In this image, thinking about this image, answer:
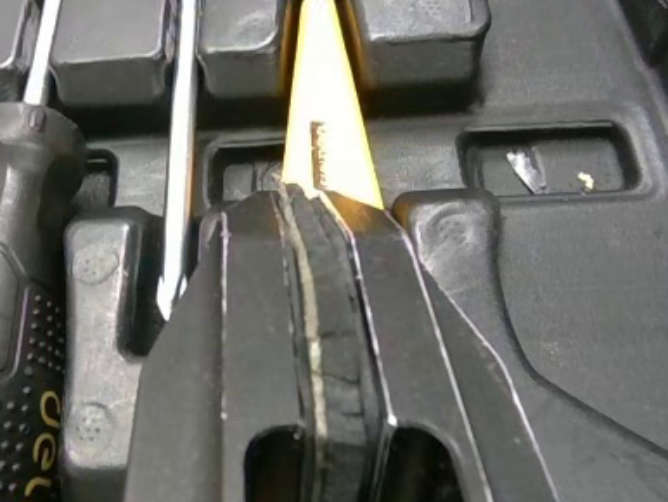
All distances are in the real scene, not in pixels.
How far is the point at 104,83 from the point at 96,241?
0.035 metres

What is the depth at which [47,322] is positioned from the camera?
102mm

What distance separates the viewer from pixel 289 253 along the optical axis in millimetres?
73

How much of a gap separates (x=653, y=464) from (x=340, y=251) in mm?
52

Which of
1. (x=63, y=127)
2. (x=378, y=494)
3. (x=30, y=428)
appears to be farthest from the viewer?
(x=63, y=127)

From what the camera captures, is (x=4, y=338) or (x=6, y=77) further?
(x=6, y=77)

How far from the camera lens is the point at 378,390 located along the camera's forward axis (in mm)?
61

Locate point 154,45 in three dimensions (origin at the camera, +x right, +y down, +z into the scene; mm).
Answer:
(-33, -38, 122)

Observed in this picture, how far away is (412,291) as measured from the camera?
0.070 m

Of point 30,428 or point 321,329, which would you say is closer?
point 321,329

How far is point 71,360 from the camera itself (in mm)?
97

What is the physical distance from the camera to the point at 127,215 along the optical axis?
111mm

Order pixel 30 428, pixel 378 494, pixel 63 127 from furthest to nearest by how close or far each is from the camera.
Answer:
pixel 63 127, pixel 30 428, pixel 378 494

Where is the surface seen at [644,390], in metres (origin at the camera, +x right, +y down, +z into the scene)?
(0.046, 0.021, 0.107)

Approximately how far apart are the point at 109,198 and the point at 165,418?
0.261ft

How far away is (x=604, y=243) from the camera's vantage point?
0.387ft

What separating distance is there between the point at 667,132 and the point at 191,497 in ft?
0.366

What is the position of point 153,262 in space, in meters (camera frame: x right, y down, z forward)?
(-0.030, 0.002, 0.110)

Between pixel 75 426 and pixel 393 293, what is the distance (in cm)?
5.2

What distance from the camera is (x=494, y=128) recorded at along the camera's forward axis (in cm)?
12.7

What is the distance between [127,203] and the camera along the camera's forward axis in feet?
0.407

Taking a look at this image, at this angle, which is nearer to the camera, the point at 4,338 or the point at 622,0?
the point at 4,338

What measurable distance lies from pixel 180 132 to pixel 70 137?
0.066ft
